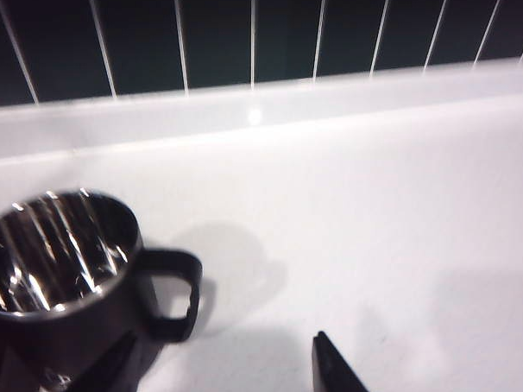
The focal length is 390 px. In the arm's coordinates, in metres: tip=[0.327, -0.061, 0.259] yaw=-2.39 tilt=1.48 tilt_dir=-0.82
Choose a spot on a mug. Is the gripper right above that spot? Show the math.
Mug: at (65, 281)
Going straight down, the gripper lands: below the picture
Gap right in the picture ≈ -0.115 m
Gap up in the picture ≈ 0.108 m
Picture right, in the arm's axes = (cos(yaw), sin(yaw)) = (cos(-2.39), sin(-2.39)) = (-0.731, -0.683)
Picture up, in the arm's axes = (-sin(yaw), cos(yaw)) = (0.683, -0.731)
Move = gap right * picture right + gap up * picture up = -0.115 * (-0.731, -0.683) + 0.108 * (0.683, -0.731) = (0.158, 0.000) m
Target = tip + move = (0.327, -0.061) + (0.158, 0.000) = (0.485, -0.061) m
Length of the move = sqrt(0.158^2 + 0.000^2) = 0.158 m
Lined up (within 0.02 m)? 0.158 >= 0.02, so no
